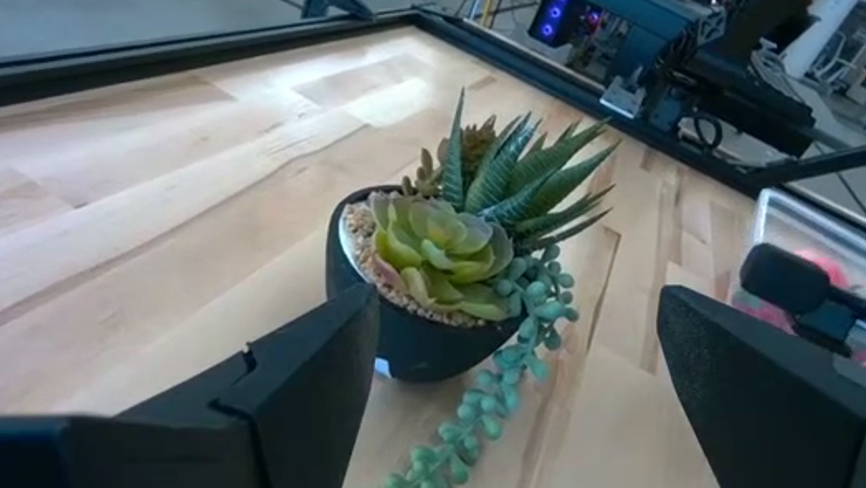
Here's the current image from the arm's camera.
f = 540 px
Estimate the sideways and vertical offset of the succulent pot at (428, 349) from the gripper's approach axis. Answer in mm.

28 millimeters left, then 72 millimeters down

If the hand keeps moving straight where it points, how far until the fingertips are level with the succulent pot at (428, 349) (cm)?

9.1 centimeters

